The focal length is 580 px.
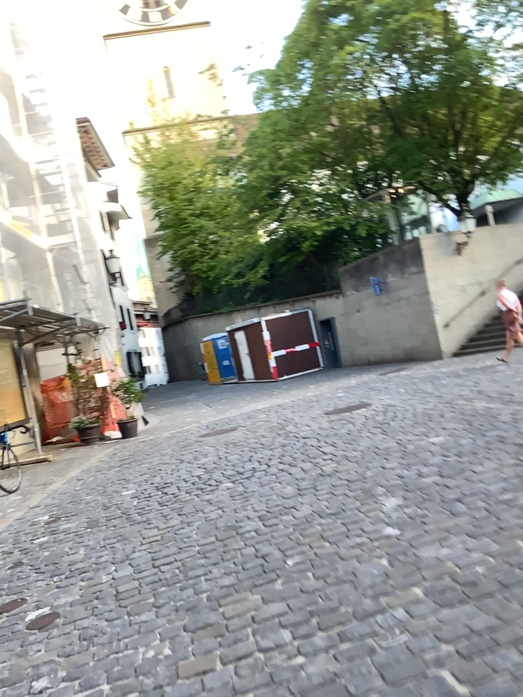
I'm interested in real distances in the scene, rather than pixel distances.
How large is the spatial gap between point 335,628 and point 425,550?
83 cm

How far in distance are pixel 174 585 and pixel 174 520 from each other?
1.30 metres

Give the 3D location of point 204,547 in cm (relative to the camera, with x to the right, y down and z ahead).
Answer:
(-38, 140, 392)

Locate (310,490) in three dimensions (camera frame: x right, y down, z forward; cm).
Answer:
(41, 122, 474)

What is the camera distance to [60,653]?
2867mm

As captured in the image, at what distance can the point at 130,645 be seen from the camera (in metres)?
2.80

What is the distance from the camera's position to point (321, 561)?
3.27 meters

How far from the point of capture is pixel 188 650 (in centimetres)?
263

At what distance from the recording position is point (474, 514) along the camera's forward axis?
3469 millimetres

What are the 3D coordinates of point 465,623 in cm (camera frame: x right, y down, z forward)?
(83, 115, 234)

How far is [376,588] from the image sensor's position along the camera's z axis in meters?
2.80

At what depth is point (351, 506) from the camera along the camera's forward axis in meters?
4.13

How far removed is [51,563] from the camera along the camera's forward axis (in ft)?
14.0

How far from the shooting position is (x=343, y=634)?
245 cm
